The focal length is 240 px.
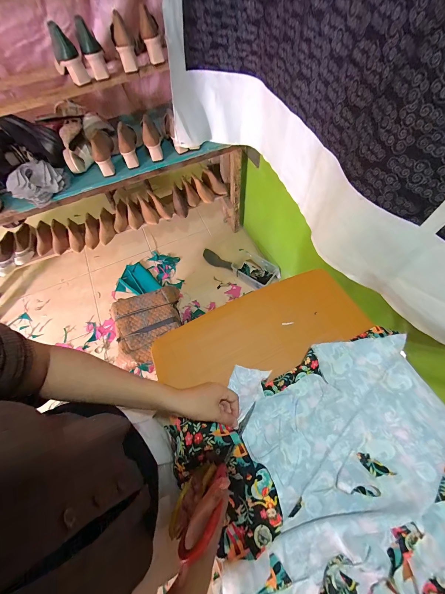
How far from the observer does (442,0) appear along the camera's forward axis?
31.3 centimetres

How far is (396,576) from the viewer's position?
35.4cm

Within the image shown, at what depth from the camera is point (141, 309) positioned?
104.4 centimetres

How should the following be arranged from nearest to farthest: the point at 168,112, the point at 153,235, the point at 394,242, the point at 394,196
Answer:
1. the point at 394,196
2. the point at 394,242
3. the point at 168,112
4. the point at 153,235

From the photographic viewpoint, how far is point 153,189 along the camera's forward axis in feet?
5.561

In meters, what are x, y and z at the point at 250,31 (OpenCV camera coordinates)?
(0.087, -0.815, 0.724)

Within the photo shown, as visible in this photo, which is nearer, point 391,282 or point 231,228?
point 391,282

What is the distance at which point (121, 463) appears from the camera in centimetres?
27.7

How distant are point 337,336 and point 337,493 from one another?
10.94 inches

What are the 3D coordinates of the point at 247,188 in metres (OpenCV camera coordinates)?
(0.131, -0.567, 1.236)

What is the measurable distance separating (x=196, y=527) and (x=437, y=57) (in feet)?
2.326

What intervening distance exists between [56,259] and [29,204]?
0.661 m

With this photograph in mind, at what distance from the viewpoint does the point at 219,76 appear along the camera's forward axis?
836 mm

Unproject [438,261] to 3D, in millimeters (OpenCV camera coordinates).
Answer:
(440, -72, 481)

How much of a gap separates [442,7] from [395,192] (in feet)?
0.786

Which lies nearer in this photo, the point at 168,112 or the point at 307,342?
the point at 307,342

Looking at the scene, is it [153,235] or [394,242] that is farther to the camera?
[153,235]

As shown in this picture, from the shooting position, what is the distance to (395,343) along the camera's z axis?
19.69 inches

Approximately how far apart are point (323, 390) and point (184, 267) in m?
1.119

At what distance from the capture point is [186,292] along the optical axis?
1372 mm

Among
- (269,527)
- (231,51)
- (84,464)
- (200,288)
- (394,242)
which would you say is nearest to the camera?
(84,464)

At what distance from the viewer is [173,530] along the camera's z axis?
1.078ft

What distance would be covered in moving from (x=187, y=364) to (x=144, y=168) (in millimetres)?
832
